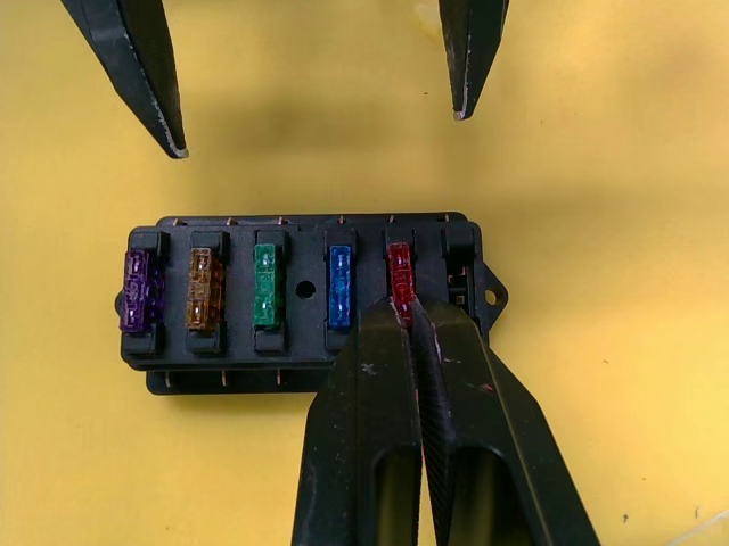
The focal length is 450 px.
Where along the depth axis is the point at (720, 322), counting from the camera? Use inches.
roughly 5 in
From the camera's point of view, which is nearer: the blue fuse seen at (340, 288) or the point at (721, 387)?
the blue fuse seen at (340, 288)
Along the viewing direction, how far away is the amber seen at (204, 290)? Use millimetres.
roughly 101 mm
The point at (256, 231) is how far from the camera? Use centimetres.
roughly 11 cm
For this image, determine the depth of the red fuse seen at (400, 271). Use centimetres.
roughly 11 cm
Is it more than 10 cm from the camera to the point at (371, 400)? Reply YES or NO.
NO
